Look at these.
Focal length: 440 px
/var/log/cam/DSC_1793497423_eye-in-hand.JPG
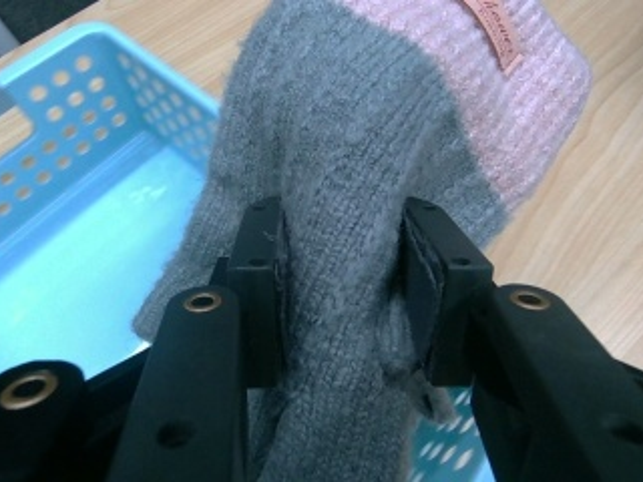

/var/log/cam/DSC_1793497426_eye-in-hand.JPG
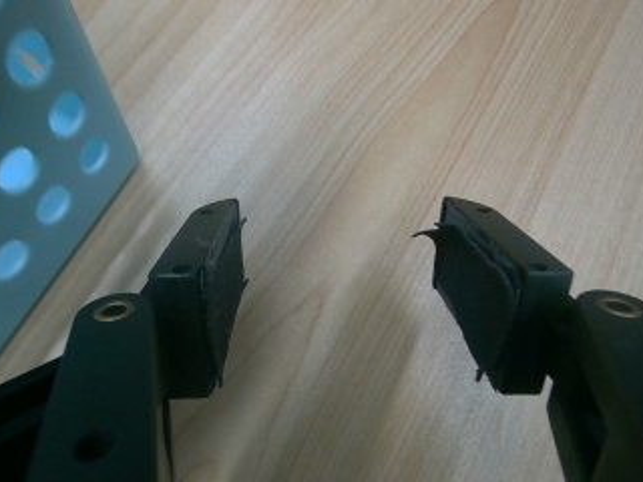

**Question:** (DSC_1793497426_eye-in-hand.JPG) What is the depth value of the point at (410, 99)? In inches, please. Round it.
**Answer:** 6 in

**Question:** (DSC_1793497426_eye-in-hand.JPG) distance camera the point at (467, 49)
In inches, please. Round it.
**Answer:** 6 in

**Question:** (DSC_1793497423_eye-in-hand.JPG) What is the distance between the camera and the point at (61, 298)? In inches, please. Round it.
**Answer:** 10 in

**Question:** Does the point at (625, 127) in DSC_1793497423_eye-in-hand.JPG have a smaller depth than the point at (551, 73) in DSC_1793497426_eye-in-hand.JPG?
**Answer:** no

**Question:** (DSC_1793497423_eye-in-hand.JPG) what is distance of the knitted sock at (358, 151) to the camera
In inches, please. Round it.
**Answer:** 4 in

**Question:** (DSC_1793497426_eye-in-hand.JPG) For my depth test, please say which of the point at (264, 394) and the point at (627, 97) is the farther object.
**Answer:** the point at (627, 97)

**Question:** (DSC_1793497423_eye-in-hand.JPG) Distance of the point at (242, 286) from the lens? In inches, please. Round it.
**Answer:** 3 in

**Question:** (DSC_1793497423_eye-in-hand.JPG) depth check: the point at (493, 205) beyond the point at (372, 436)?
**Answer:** yes

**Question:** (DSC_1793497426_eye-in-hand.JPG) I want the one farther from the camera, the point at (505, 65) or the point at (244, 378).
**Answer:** the point at (505, 65)

